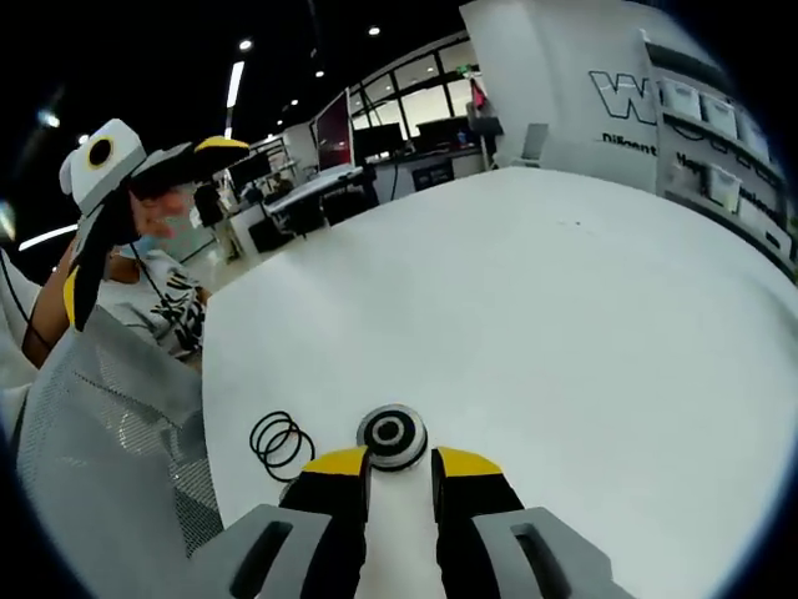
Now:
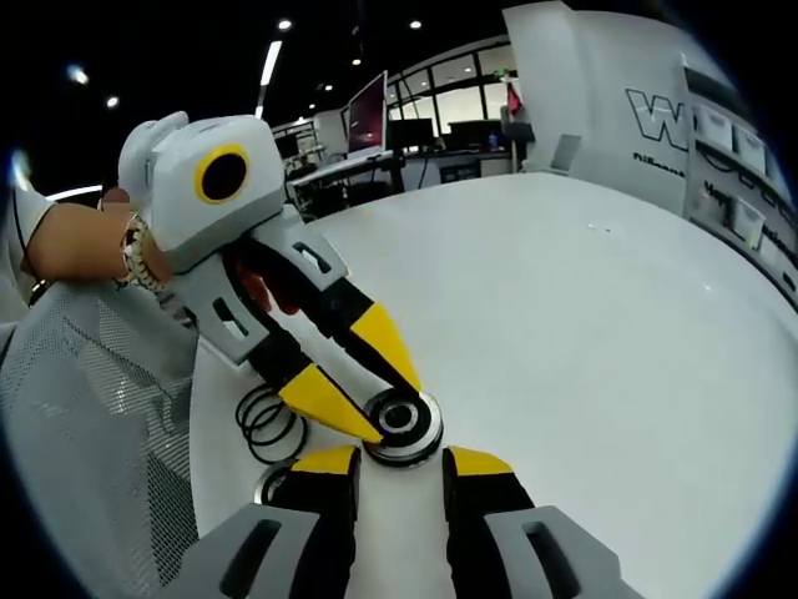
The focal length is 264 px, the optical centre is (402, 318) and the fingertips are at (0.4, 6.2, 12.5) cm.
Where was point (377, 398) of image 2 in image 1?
[370, 416]
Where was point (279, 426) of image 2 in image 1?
[290, 448]
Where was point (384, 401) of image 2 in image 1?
[376, 418]
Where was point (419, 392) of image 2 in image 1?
[404, 408]
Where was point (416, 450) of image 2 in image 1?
[405, 457]
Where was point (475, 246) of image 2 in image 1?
[451, 257]
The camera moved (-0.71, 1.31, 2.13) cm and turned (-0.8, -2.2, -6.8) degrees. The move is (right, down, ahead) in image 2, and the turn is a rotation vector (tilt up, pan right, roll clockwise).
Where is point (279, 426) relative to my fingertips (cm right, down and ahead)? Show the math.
In image 1: (290, 448)
Lens distortion: too large to triangulate
Estimated depth ≈ 14.7 cm
Right of the camera ≈ -7.9 cm
Down from the camera ≈ 7.0 cm
From the fingertips = (right, down, depth) - fingertips = (-7.9, 7.0, 14.7) - (0.4, 6.2, 12.5) = (-8.3, 0.8, 2.2) cm
Between the fingers? no
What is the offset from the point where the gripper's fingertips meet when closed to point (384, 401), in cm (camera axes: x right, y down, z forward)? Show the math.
In image 1: (376, 418)
Lens distortion: small
Without the rotation = (376, 418) rotated by (0.8, 2.2, 6.8) degrees = (375, 410)
Parallax in x = 375 - 384 = -9 px, too small to triangulate
Estimated depth ≈ 13.2 cm
Right of the camera ≈ -0.9 cm
Down from the camera ≈ 4.3 cm
From the fingertips = (right, down, depth) - fingertips = (-0.9, 4.3, 13.2) - (0.4, 6.2, 12.5) = (-1.3, -1.9, 0.7) cm
Between the fingers? no
